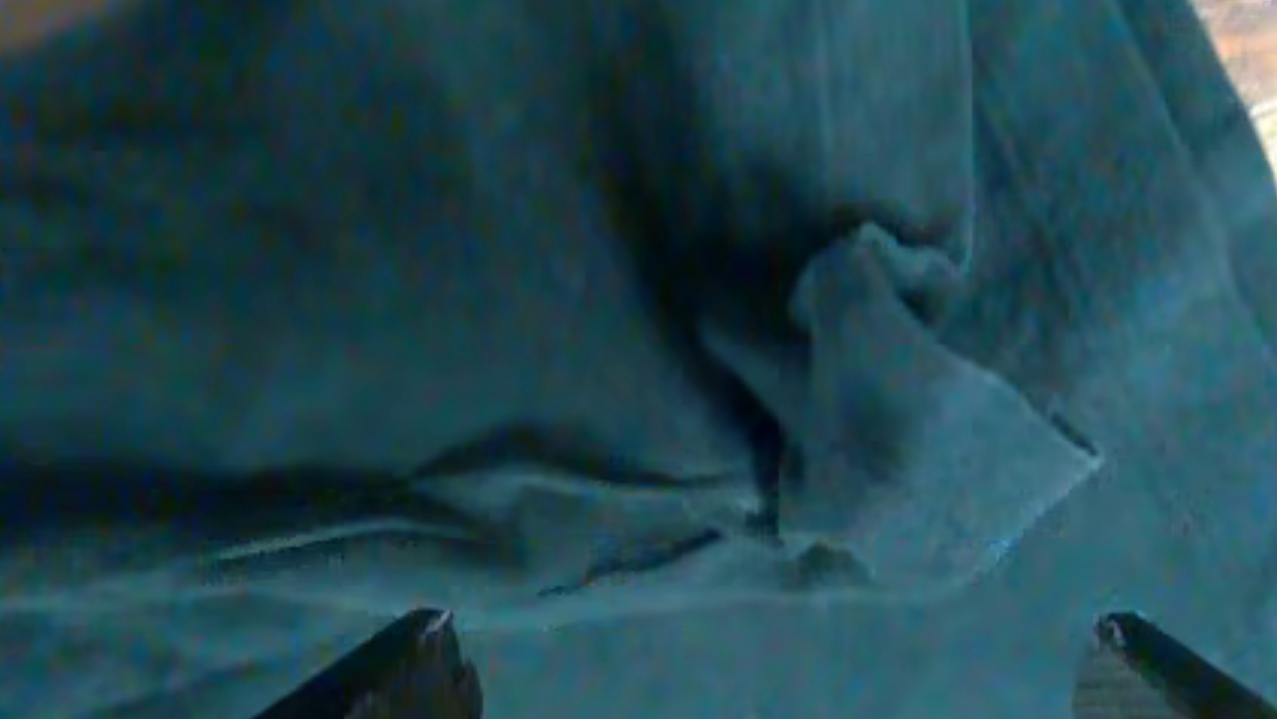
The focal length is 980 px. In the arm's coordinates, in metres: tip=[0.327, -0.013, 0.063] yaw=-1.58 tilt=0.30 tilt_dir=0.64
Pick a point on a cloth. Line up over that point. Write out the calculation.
Cloth: at (620, 261)
Spot straight below the gripper: (837, 471)
Gap right in the picture ≈ -0.038 m
Gap up in the picture ≈ 0.029 m
Picture right, in the arm's axes = (cos(yaw), sin(yaw)) = (cos(-1.58), sin(-1.58)) = (-0.009, -1.000)
Picture up, in the arm's axes = (-sin(yaw), cos(yaw)) = (1.000, -0.009)
Move = gap right × picture right + gap up × picture up = -0.038 × (-0.009, -1.000) + 0.029 × (1.000, -0.009) = (0.029, 0.038) m
Target = tip + move = (0.327, -0.013) + (0.029, 0.038) = (0.356, 0.025) m
Distance to move = √(0.029² + 0.038²) = 0.048 m
Lined up to begin with (within 0.02 m)? 0.048 ≥ 0.02, so no
